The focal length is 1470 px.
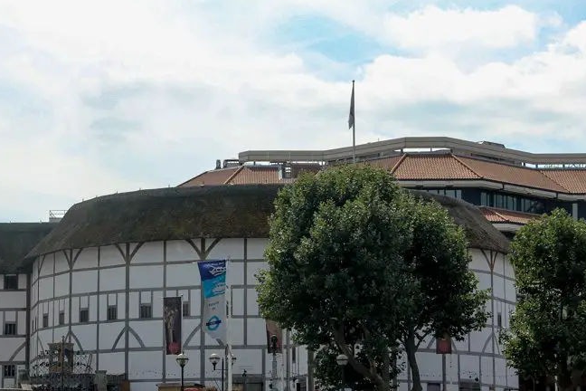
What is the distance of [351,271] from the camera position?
66.0 meters

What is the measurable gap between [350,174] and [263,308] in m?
8.11

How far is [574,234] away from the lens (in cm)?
7088

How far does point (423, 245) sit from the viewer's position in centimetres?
6952

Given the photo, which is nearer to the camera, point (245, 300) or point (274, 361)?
point (274, 361)

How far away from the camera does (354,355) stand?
2677 inches

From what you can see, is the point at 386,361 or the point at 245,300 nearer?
the point at 386,361

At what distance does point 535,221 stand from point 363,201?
10.2 m

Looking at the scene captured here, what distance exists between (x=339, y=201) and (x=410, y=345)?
7712mm

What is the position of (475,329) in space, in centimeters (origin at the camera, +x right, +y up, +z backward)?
(882, -650, -7092)

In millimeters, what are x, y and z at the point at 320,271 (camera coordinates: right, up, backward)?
(1242, -3400, -65974)

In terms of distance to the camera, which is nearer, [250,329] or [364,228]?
[364,228]

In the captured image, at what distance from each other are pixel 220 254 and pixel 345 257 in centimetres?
1495

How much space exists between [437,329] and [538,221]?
856 cm

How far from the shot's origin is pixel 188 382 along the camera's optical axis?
78.4 metres

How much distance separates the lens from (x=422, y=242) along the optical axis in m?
69.5

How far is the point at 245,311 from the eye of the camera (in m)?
79.4

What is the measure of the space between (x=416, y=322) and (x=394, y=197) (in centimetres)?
658

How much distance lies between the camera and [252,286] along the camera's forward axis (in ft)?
261

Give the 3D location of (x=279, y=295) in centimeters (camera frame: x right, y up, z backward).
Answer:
(-60, -458, -6720)

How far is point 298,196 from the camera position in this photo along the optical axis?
70632 mm
